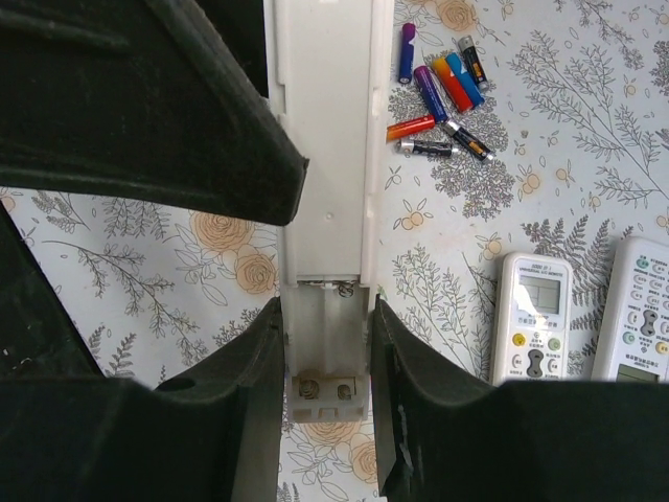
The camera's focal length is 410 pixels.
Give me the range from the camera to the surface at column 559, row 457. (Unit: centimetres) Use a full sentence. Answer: The surface at column 559, row 457 sits 3.1 cm from the camera.
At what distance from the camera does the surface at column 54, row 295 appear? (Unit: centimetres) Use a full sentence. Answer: The camera is separated from the surface at column 54, row 295 by 26.3 cm.
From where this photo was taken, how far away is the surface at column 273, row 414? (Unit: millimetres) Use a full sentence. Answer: The camera sees the surface at column 273, row 414 at a depth of 85 mm.
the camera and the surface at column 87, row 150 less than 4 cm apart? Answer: no
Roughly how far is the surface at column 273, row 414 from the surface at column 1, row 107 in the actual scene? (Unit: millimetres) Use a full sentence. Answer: The segment joining the surface at column 273, row 414 and the surface at column 1, row 107 has a length of 72 mm.
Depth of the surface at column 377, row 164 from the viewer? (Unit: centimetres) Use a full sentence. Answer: Seen from the camera, the surface at column 377, row 164 lies at a depth of 10.9 cm.
